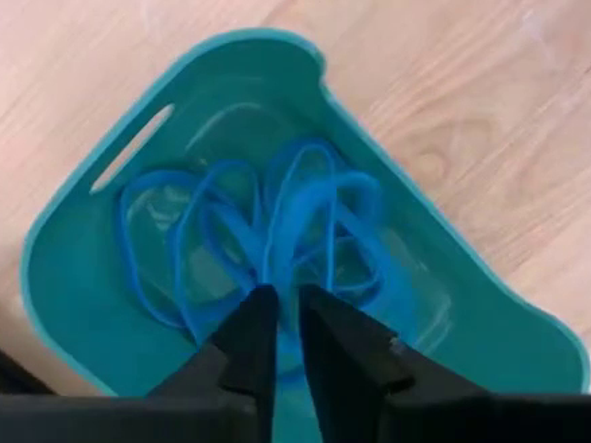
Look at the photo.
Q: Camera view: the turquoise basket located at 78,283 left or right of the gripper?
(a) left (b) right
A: a
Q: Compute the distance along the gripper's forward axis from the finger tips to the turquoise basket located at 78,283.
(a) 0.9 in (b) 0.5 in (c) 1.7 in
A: a
